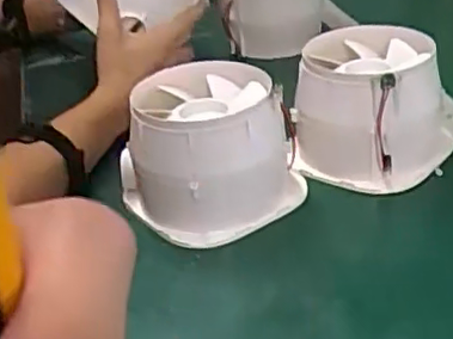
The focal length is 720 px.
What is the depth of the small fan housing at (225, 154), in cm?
60.8
